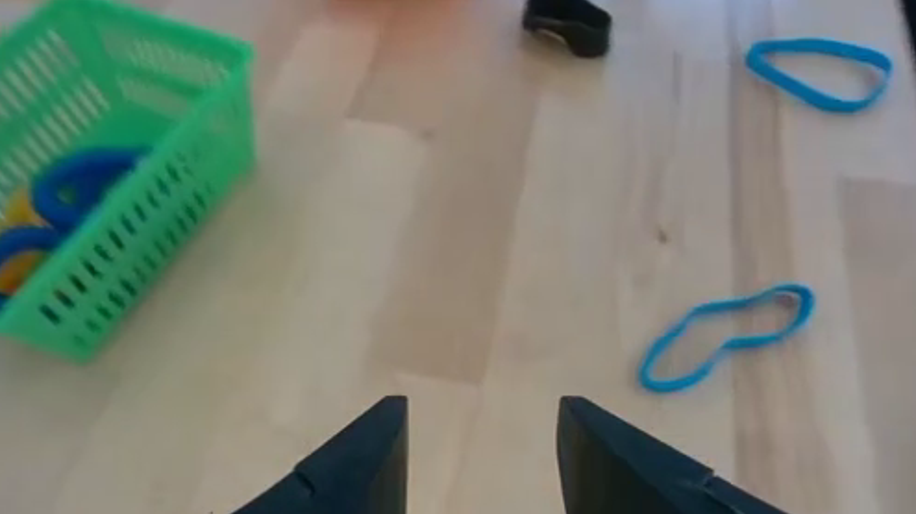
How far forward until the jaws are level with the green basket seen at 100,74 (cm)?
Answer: 22.2
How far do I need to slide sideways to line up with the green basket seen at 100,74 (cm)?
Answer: 17.2 left
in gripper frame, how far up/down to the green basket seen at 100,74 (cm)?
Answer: 6.9 up
